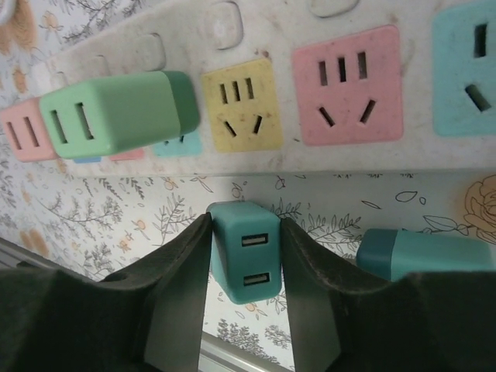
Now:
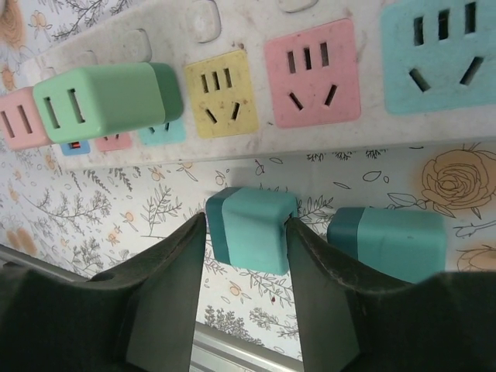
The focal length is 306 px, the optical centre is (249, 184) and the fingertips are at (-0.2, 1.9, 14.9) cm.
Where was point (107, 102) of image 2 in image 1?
[117, 117]
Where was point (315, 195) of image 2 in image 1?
[340, 214]
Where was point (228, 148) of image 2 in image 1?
[248, 164]
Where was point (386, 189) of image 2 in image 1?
[422, 211]
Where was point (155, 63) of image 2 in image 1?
[170, 71]
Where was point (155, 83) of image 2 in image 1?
[169, 93]
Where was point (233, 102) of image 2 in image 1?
[255, 115]
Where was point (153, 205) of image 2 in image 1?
[165, 215]
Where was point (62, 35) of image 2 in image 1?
[73, 37]
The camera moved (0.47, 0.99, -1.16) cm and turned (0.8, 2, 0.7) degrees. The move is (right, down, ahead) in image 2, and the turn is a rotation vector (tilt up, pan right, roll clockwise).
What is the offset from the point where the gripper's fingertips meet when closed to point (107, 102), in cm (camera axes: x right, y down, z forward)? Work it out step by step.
Same point in image 1: (117, 117)
Lens distortion: small
Without the rotation = (117, 117) rotated by (-0.8, -2, -0.7) degrees = (104, 122)
Shift in y = 122 - 102 = 20 px
Pixels from centre = 122 - 184 = -62 px
Depth = (focal length × move down - pixels from centre × move ahead) / shift = (306 × 0.99 - (-62) × (-1.16)) / 20 = (302.94 - 71.92) / 20 = 231.02 / 20 = 11.6 cm
Right of the camera = (x - centre x) × depth / focal length = (107 - 249) × 11.6 / 306 = -5.4 cm
Down from the camera = (y - centre y) × depth / focal length = (102 - 184) × 11.6 / 306 = -3.1 cm
Offset = (right, down, depth) - fingertips = (-5.4, -3.1, 11.6) - (-0.2, 1.9, 14.9) = (-5.2, -5.0, -3.3) cm
Is that point where the fingertips would close? no
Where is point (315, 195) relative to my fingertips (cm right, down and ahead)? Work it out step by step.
Same point in image 1: (340, 214)
Lens distortion: small
Without the rotation = (340, 214) rotated by (-0.8, -2, -0.7) degrees = (329, 217)
Shift in y = 217 - 195 = 22 px
Pixels from centre = 217 - 184 = 33 px
Depth = (focal length × move down - pixels from centre × move ahead) / shift = (306 × 0.99 - 33 × (-1.16)) / 22 = (302.94 - (-38.28)) / 22 = 341.22 / 22 = 15.5 cm
Right of the camera = (x - centre x) × depth / focal length = (315 - 249) × 15.5 / 306 = 3.3 cm
Down from the camera = (y - centre y) × depth / focal length = (195 - 184) × 15.5 / 306 = 0.6 cm
Offset = (right, down, depth) - fingertips = (3.3, 0.6, 15.5) - (-0.2, 1.9, 14.9) = (3.5, -1.3, 0.6) cm
Is that point where the fingertips would close? maybe
